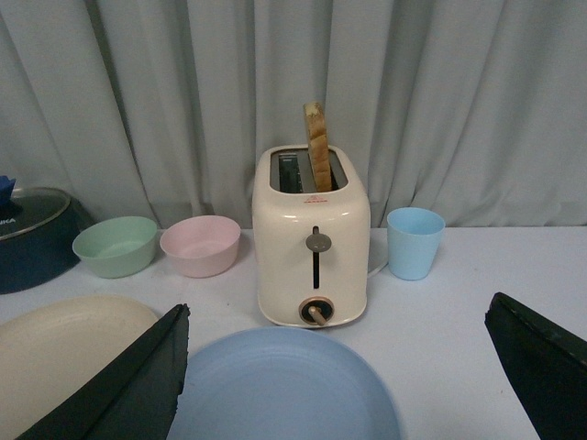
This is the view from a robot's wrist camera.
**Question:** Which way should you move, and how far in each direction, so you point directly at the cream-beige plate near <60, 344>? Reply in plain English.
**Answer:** 0.281 metres left and 0.262 metres down, roughly.

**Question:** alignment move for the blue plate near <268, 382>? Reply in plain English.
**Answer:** You'd go 0.034 metres left and 0.254 metres down.

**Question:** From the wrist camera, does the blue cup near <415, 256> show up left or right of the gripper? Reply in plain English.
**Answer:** Looks like right.

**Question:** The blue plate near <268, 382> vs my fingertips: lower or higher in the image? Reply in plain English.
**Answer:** The blue plate near <268, 382> is lower in the image.

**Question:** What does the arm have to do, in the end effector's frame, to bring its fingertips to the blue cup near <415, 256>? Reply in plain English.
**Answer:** It's 0.153 metres right, 0.212 metres down and 0.327 metres forward.

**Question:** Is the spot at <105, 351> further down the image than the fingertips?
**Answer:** Yes.

